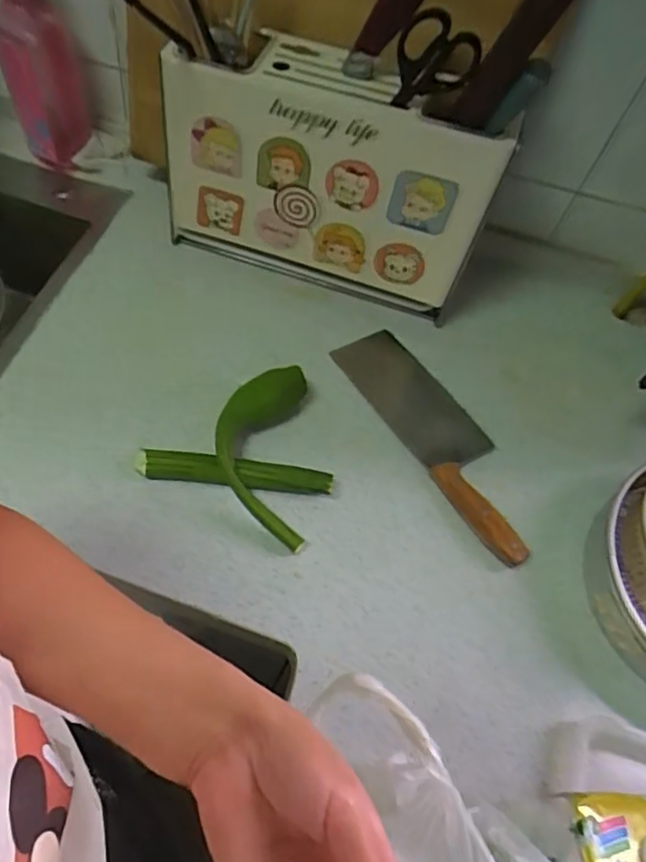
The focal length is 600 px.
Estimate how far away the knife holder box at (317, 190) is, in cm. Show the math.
Edges: (161, 53), (512, 157)
Physical size ~ 41.3 cm
Apparent size = sqrt((512 - 161)**2 + (157 - 53)**2) = 366 px
Depth = focal length * physical size / apparent size = 600 * 41.3 / 366 = 67.7 cm
